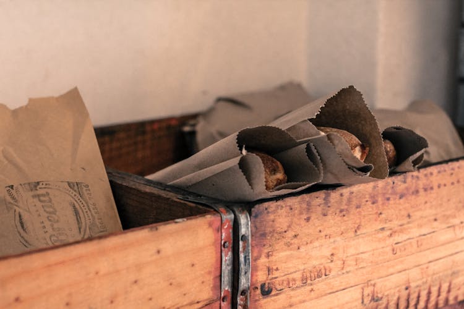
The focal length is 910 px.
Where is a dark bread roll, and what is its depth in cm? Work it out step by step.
Position in the image: (350, 141)
Endpoints: (317, 126), (367, 154)
Apparent span = √((367 − 317)² + (154 − 126)²) = 57 px
Physical span ≈ 8.0 cm
Depth = focal length × physical span ÷ apparent span = 910 × 8.0 ÷ 57 = 127.7 cm
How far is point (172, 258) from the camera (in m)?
1.117
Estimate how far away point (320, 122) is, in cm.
134.7
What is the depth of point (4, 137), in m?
1.302
